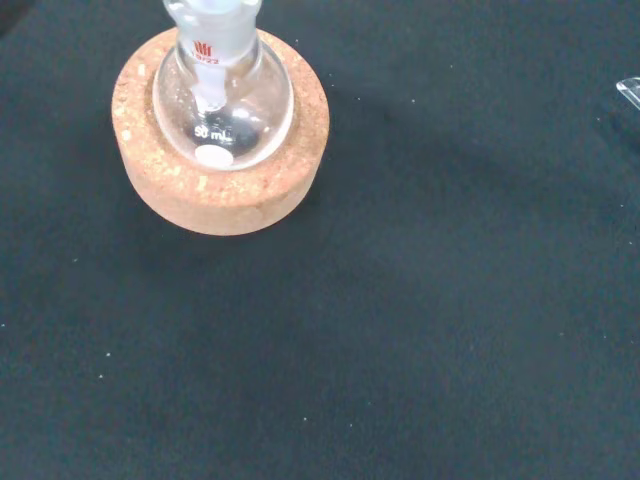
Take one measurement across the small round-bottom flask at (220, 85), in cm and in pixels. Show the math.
Actual size ≈ 4.9 cm
Edge pixels: (153, 85), (291, 85)
Size in pixels = 291 - 153 = 138 px
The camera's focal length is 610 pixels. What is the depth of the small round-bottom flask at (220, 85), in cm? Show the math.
Depth = focal length * actual size / size in pixels = 610 * 4.9 / 138 = 21.7 cm
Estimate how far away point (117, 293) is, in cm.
22.3
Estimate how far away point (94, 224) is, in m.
0.230
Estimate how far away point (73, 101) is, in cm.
24.6
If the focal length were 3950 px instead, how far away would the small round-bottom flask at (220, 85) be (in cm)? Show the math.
Depth = focal length * actual size / size in pixels = 3950 * 4.9 / 138 = 140.3 cm
